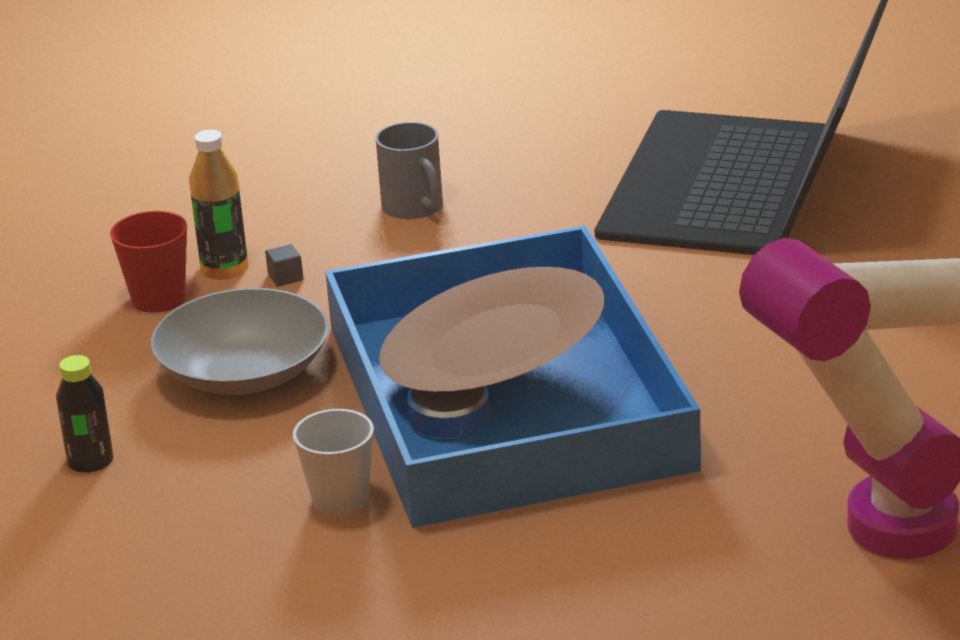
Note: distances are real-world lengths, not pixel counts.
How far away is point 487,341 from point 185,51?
98.9 cm

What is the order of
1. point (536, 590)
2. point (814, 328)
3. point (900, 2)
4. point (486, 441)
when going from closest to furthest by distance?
1. point (814, 328)
2. point (536, 590)
3. point (486, 441)
4. point (900, 2)

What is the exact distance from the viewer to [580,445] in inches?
96.03

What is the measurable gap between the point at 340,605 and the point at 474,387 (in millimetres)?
297

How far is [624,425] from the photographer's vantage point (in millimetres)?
2441

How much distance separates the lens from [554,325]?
261.5 cm

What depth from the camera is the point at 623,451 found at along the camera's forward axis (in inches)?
96.69

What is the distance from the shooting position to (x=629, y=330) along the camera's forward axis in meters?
2.649

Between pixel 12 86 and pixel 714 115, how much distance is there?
962 mm

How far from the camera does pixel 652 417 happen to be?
8.024ft

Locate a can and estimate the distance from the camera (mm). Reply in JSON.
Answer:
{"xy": [448, 412], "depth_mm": 2543}

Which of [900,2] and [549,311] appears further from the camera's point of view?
[900,2]

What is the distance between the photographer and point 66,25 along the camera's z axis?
3.532m

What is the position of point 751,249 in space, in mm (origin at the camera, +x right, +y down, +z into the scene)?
(314, -81, 2855)

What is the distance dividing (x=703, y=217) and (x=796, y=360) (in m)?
0.314

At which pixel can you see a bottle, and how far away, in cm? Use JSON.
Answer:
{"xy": [217, 210], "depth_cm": 283.3}

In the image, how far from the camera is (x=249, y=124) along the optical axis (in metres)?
3.226

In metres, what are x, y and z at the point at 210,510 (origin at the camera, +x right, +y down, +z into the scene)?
(-0.271, 0.191, 2.482)

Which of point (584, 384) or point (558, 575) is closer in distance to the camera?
point (558, 575)
